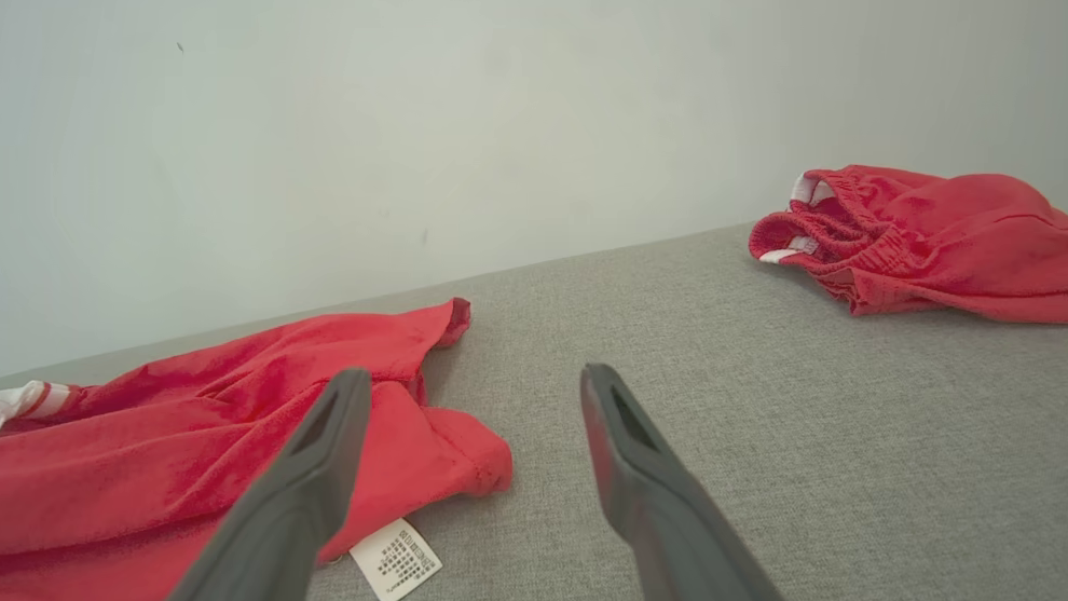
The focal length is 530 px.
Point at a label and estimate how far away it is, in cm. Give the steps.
Pixel: (396, 561)
Endpoints: (366, 580), (425, 540)
Apparent span = √((425 - 366)² + (580 - 540)²) = 71 px
True span ≈ 2.7 cm
Depth = focal length × true span / apparent span = 530 × 2.7 / 71 = 20.2 cm
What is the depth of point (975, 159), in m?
0.553
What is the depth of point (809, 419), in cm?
23.2
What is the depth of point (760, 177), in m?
0.573
